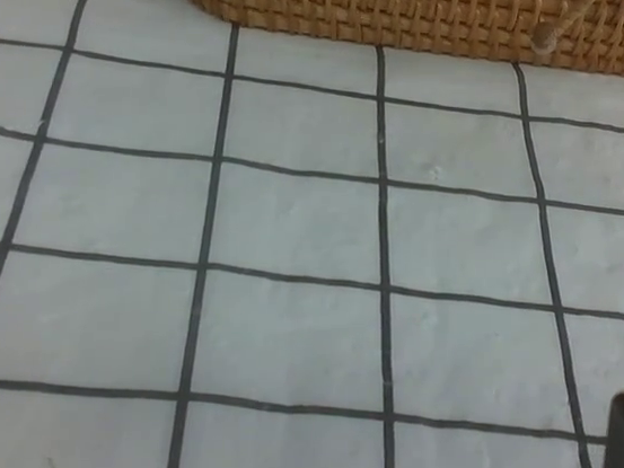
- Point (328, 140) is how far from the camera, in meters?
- Around 0.301 meters.
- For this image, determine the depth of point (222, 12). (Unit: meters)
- Roughly 0.329 meters.
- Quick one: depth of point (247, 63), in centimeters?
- 32.0 centimeters, roughly.
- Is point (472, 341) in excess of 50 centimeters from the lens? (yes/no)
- No.
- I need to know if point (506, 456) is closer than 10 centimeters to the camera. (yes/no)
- No.
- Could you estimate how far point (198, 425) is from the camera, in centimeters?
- Estimated at 22.9 centimeters.
